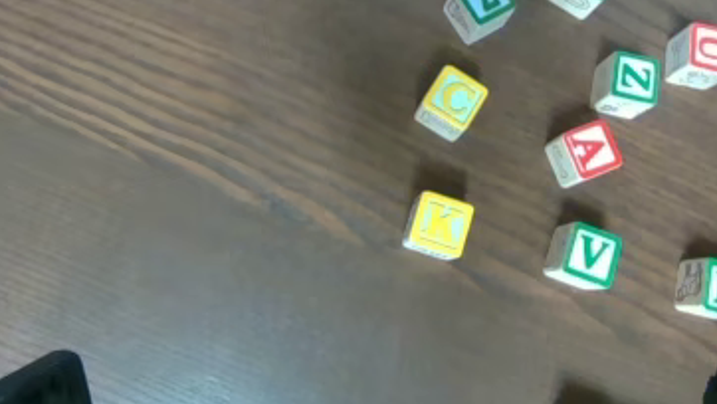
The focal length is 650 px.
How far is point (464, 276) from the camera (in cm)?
37.9
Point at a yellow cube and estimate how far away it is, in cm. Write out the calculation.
Position in the image: (438, 224)
Edge pixels: (410, 216), (466, 235)
Apparent span = sqrt((466 - 410)**2 + (235 - 216)**2) = 59 px
Real span ~ 3.3 cm
Depth = focal length * real span / apparent span = 650 * 3.3 / 59 = 36.4 cm
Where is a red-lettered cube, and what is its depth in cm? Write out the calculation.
Position in the image: (583, 153)
Edge pixels: (551, 166), (615, 140)
Apparent span = sqrt((615 - 551)**2 + (166 - 140)**2) = 69 px
Real span ~ 4.0 cm
Depth = focal length * real span / apparent span = 650 * 4.0 / 69 = 37.7 cm
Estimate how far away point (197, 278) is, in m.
0.360
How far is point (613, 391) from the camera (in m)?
0.376
